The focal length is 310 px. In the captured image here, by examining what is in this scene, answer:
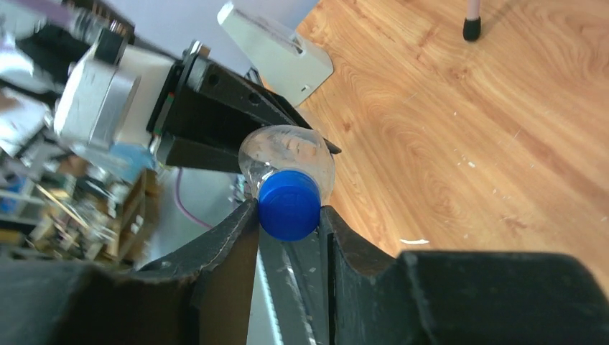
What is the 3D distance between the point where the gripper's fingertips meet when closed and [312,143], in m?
0.052

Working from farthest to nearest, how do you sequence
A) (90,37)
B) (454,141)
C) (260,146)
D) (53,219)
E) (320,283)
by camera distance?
(53,219) → (320,283) → (454,141) → (260,146) → (90,37)

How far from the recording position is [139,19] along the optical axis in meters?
0.627

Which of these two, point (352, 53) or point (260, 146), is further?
point (352, 53)

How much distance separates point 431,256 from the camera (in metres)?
0.033

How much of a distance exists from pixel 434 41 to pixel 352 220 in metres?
0.273

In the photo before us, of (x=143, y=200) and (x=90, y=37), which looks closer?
(x=90, y=37)

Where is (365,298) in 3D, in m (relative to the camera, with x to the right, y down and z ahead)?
(0.010, 0.019, 0.046)

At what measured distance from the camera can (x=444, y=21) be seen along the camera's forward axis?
42.7cm

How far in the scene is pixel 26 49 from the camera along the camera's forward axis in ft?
0.607

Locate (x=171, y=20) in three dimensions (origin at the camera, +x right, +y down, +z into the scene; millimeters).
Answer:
(-273, -316, 645)

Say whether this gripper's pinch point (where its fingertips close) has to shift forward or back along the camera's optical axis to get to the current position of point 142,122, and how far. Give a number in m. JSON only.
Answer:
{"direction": "forward", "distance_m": 0.047}

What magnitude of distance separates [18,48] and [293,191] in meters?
0.193

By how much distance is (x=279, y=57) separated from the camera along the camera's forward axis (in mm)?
519

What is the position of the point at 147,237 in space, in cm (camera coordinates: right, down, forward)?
(-42.7, 18.5, 85.0)

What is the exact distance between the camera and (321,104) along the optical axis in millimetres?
549

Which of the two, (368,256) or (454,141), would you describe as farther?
(454,141)

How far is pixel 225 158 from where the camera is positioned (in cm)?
22.0

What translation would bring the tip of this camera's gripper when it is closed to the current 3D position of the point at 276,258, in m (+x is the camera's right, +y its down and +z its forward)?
(-0.033, 0.121, 0.341)

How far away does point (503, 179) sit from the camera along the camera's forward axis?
310mm

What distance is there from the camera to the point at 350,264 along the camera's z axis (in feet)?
0.241

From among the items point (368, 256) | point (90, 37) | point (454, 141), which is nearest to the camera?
point (368, 256)

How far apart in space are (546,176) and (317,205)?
0.265m

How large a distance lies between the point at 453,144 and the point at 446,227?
9.8 centimetres

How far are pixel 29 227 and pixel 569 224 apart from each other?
4.801 m

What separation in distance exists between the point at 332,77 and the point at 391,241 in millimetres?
315

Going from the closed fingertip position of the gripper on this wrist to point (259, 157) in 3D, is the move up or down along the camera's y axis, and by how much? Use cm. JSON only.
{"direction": "up", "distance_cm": 2.6}
